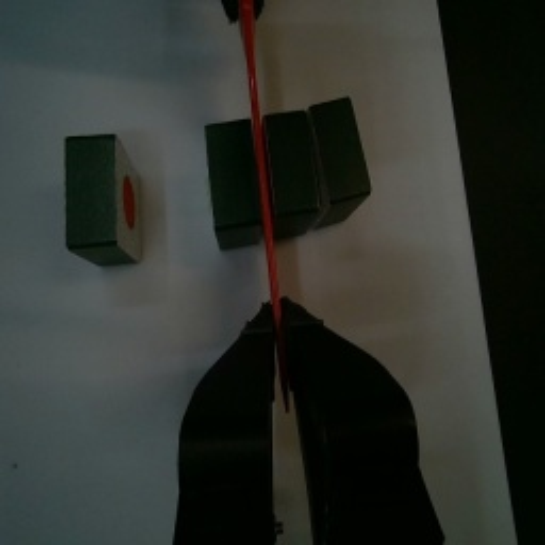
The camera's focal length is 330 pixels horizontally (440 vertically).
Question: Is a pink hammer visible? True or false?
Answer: false

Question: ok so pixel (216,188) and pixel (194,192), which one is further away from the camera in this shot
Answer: Pixel (194,192) lies farther out.

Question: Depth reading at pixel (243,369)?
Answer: Depth: 3.6 inches.

